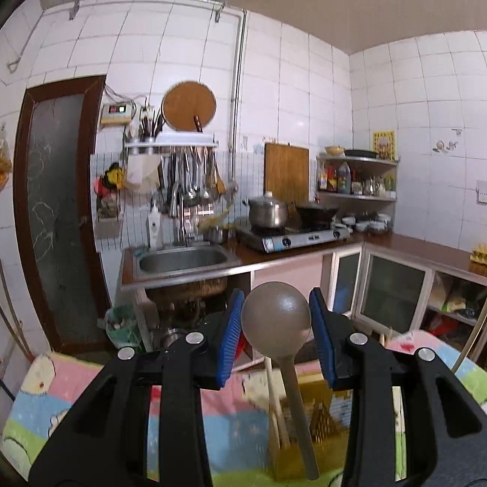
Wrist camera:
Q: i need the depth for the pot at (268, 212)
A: ~1315 mm
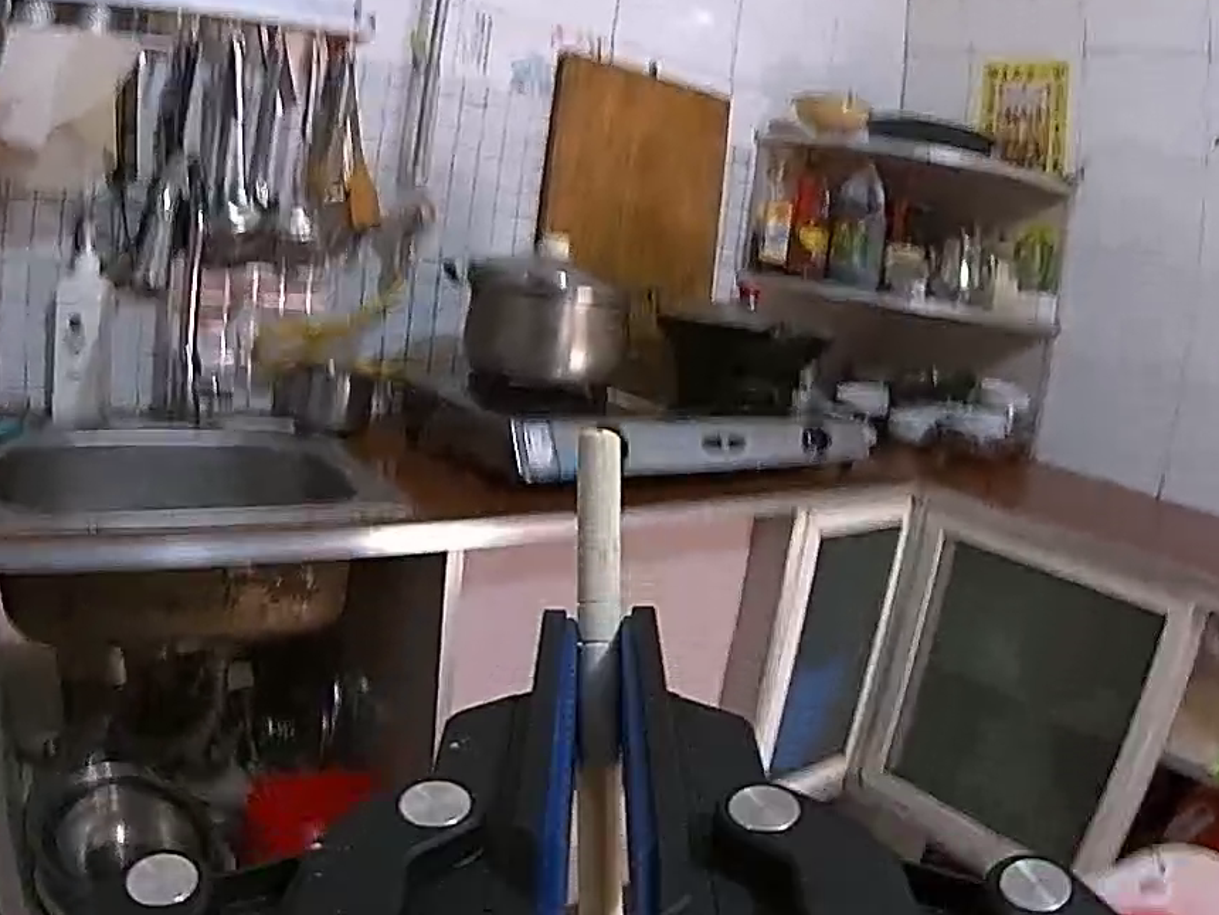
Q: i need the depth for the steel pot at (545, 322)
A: ~1200 mm
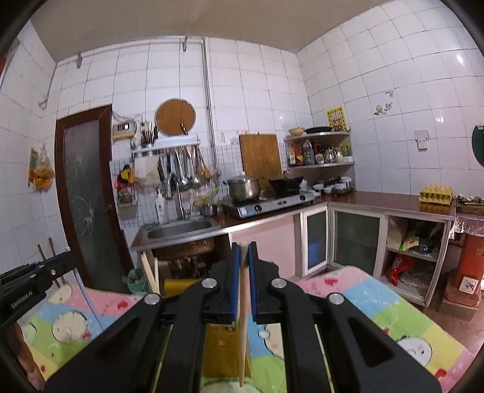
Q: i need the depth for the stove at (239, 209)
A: ~1246 mm
